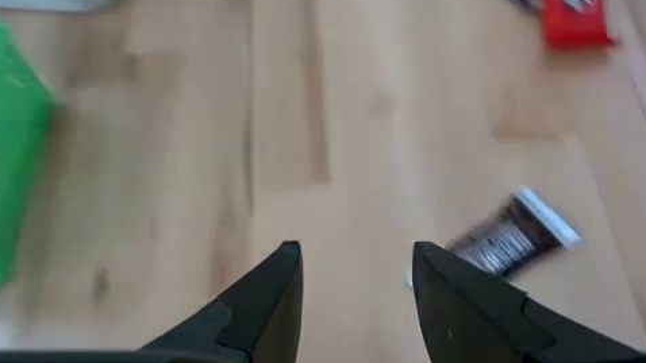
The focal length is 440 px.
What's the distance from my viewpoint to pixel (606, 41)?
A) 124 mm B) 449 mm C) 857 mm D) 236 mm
D) 236 mm
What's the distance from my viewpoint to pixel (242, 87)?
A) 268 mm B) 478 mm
A) 268 mm
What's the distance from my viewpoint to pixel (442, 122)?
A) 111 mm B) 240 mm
B) 240 mm
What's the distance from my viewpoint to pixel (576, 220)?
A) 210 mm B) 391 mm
A) 210 mm
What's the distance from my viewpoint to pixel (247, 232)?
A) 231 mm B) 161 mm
A) 231 mm
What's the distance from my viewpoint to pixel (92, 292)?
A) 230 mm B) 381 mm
A) 230 mm
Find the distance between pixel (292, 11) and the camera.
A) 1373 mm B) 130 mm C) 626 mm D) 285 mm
D) 285 mm
